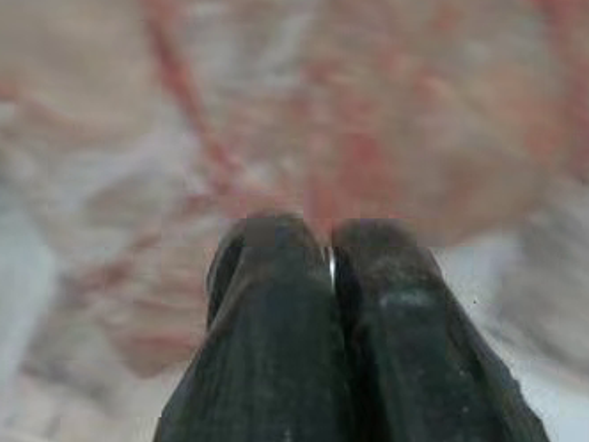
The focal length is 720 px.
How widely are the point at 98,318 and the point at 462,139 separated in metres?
0.352

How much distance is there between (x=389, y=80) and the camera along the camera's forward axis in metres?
0.564

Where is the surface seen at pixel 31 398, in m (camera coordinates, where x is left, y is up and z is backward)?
(0.353, -0.237, -0.947)

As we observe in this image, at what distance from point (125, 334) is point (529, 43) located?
42.5 centimetres

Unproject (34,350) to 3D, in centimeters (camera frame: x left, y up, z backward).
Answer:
(36.6, -18.2, -99.5)

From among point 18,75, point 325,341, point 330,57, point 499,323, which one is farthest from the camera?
point 499,323

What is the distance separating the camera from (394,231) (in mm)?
90

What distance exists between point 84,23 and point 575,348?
0.687 m

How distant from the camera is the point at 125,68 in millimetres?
478

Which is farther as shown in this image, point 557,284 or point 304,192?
point 557,284

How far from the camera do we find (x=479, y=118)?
2.053ft

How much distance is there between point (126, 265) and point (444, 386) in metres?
0.544

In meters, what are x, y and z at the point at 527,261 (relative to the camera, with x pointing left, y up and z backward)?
(-0.305, -0.054, -0.952)

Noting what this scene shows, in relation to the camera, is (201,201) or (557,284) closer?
(201,201)

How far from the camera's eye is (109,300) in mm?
600

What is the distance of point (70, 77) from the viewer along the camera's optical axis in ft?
1.537

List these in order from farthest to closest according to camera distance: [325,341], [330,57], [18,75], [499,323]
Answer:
1. [499,323]
2. [330,57]
3. [18,75]
4. [325,341]

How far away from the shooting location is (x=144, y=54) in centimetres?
47.7

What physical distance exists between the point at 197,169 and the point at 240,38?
0.358 ft

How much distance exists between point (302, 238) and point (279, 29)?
437mm

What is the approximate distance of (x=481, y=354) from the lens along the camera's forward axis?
0.067m

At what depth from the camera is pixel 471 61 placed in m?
0.583
